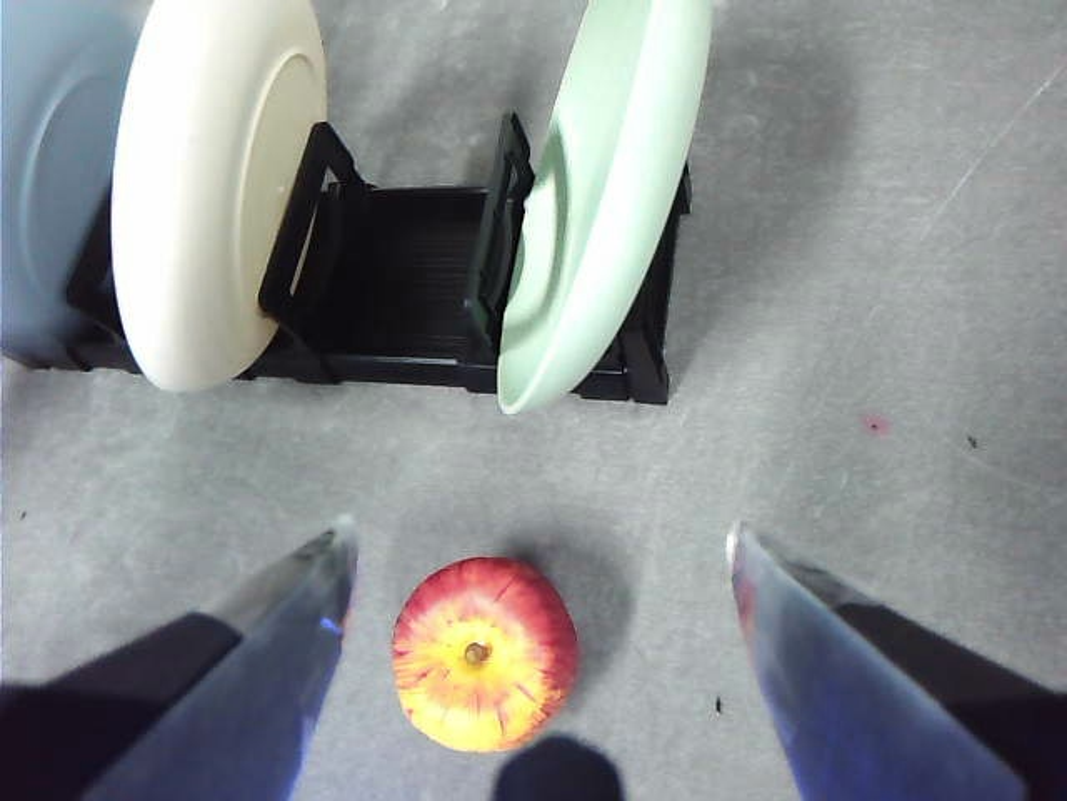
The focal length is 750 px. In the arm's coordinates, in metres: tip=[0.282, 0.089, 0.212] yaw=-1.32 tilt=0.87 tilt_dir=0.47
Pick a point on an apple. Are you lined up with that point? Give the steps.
Apple: at (484, 634)
Spot straight below the gripper: (662, 679)
Offset right in the image ≈ -0.060 m
Offset up in the image ≈ 0.011 m
Image right, in the arm's axes = (cos(yaw), sin(yaw)) = (cos(-1.32), sin(-1.32)) = (0.248, -0.969)
Image up, in the arm's axes = (-sin(yaw), cos(yaw)) = (0.969, 0.248)
Move = offset right × image right + offset up × image up = -0.060 × (0.248, -0.969) + 0.011 × (0.969, 0.248) = (-0.004, 0.061) m
New position = tip + move = (0.282, 0.089) + (-0.004, 0.061) = (0.278, 0.150) m
Length of the move = √((-0.004)² + 0.061²) = 0.061 m
Lined up (within 0.02 m)? 0.061 ≥ 0.02, so no
